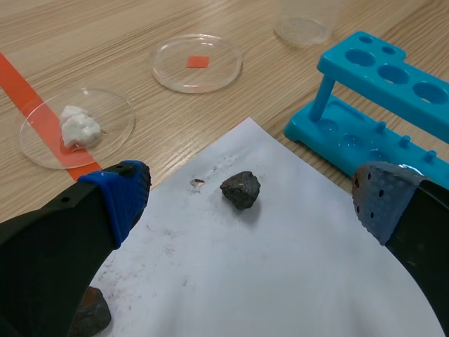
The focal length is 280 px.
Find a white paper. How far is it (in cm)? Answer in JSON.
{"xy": [289, 266], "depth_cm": 16.8}
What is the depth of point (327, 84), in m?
0.19
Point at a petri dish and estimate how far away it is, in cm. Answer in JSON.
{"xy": [170, 68], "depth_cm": 27.4}
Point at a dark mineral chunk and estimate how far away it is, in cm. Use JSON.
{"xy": [240, 189], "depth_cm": 17.6}
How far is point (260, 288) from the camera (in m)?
0.16
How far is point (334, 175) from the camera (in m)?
0.21
